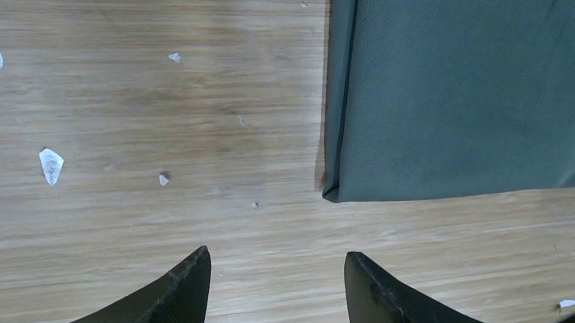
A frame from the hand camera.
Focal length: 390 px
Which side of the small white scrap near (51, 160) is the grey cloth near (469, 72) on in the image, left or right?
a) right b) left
a) right
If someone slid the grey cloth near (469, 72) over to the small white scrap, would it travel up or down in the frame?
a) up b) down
b) down
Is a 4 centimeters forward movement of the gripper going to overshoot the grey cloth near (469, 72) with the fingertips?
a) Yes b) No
b) No
